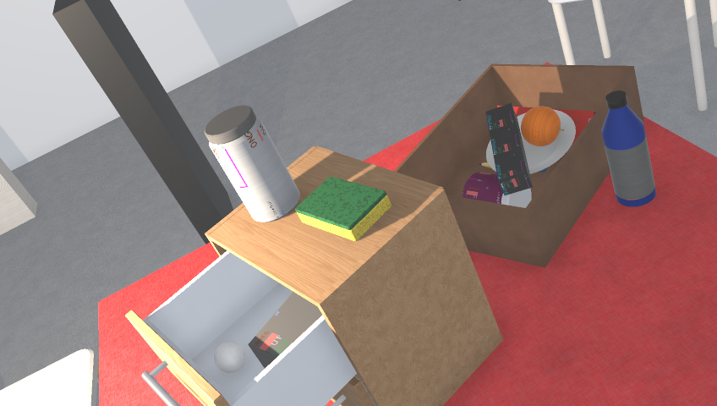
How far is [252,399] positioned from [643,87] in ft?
6.85

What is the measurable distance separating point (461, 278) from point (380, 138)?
195.2cm

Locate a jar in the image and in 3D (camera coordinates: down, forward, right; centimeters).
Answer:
(252, 163), at (-5.1, 94.0, -13.9)

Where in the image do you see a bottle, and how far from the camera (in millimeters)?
(627, 153), 1115 millimeters

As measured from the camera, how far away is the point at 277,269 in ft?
2.98

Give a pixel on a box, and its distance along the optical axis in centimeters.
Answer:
(508, 150), 120.3 centimeters

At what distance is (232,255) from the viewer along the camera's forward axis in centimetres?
105.4

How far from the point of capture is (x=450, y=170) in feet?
4.66

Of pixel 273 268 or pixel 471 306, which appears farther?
pixel 471 306

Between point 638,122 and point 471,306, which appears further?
point 638,122

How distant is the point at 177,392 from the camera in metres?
1.25

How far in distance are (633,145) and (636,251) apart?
164mm

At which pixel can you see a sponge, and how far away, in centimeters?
(343, 207), 91.4 centimeters

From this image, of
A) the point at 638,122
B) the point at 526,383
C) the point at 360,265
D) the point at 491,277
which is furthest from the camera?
the point at 491,277

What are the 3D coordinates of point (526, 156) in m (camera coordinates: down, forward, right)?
(-0.083, 1.273, 0.297)

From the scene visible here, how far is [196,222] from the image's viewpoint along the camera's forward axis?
237.2cm

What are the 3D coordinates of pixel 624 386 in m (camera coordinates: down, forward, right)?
(0.237, 0.931, 0.345)

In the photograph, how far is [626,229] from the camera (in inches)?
45.06

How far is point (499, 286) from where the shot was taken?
115.4cm

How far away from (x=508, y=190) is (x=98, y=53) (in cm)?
136.0

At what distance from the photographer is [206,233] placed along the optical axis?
40.98 inches
